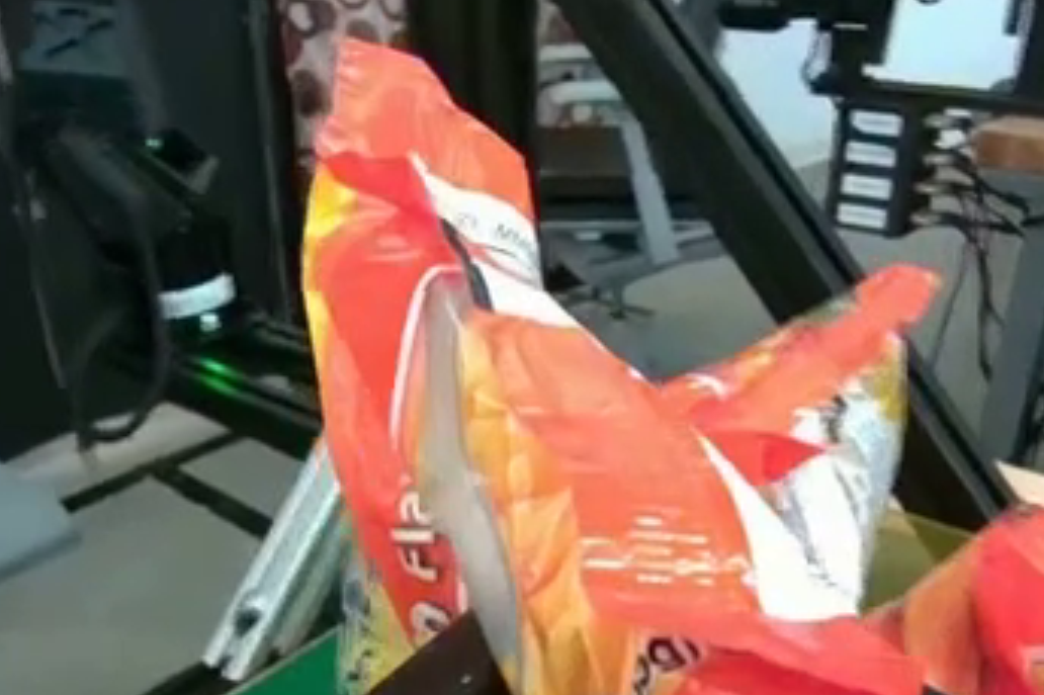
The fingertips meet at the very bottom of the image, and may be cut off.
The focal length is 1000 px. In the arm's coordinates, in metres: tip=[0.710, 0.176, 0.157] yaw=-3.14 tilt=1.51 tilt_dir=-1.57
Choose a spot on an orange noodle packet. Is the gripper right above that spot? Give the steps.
Orange noodle packet: at (626, 559)
Going straight down, the gripper lands at: (655, 665)
Offset right in the picture ≈ -0.006 m
Offset up in the picture ≈ -0.022 m (measured parallel to the ground, though from here the point appears above the landing spot)
Picture right, in the arm's axes = (cos(yaw), sin(yaw)) = (cos(-3.14), sin(-3.14)) = (-1.000, -0.002)
Picture up, in the arm's axes = (-sin(yaw), cos(yaw)) = (0.002, -1.000)
Move = offset right × picture right + offset up × picture up = -0.006 × (-1.000, -0.002) + (-0.022) × (0.002, -1.000) = (0.006, 0.022) m
Target = tip + move = (0.710, 0.176) + (0.006, 0.022) = (0.716, 0.198) m
Distance to move = √(0.006² + 0.022²) = 0.023 m
Lined up (within 0.02 m)? 0.023 ≥ 0.02, so no
